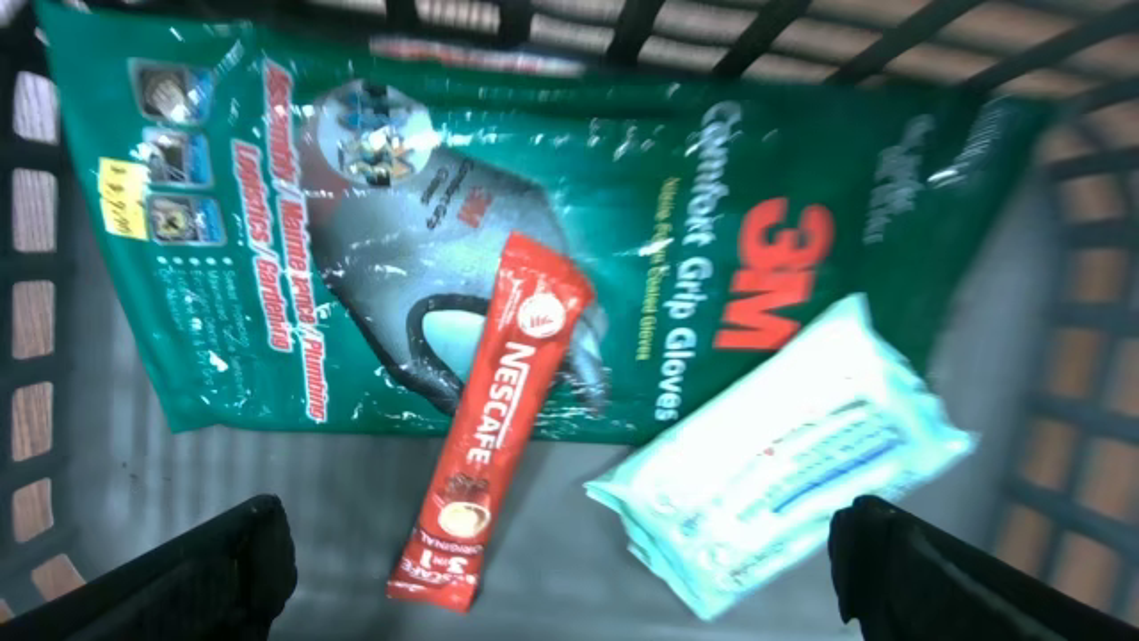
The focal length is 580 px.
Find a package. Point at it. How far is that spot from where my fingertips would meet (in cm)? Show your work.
Where the fingertips would meet: pixel (565, 526), depth ~ 9.5 cm
Package: pixel (828, 430), depth ~ 19.8 cm
Ahead = object depth - fingertip depth = 19.8 - 9.5 = 10.3 cm
Right of the fingertips ~ 9.0 cm
Down from the fingertips ~ 0.3 cm
Total distance = sqrt(ahead**2 + right**2 + down**2) = sqrt(10.3**2 + 9.0**2 + 0.3**2) = 13.7 cm
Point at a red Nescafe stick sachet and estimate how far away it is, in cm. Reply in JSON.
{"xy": [543, 292], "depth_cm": 18.8}
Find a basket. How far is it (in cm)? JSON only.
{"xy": [1038, 355], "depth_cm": 21.5}
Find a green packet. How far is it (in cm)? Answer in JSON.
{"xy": [314, 177], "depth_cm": 16.9}
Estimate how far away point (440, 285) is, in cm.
18.8
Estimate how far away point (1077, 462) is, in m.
0.199
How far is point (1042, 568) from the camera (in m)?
0.206
